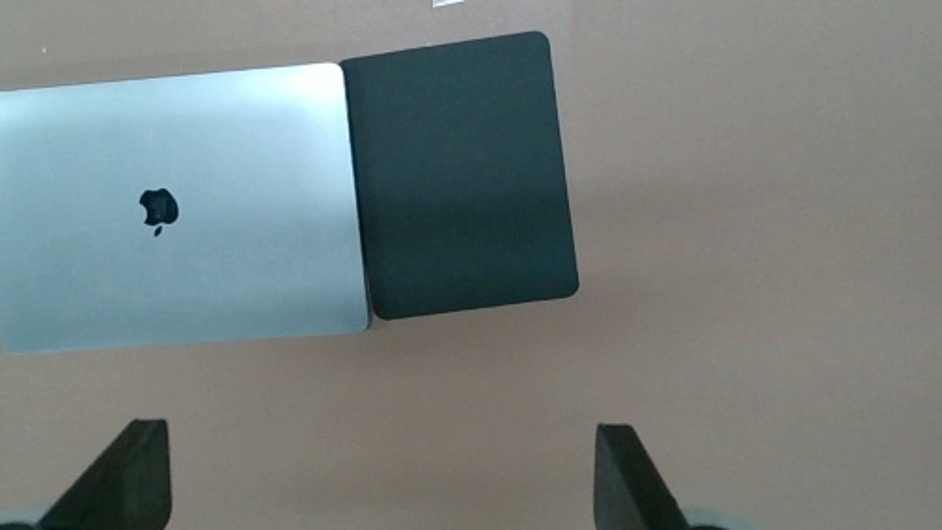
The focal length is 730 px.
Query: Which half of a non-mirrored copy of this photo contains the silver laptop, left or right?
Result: left
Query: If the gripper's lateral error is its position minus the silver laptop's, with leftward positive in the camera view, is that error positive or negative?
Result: negative
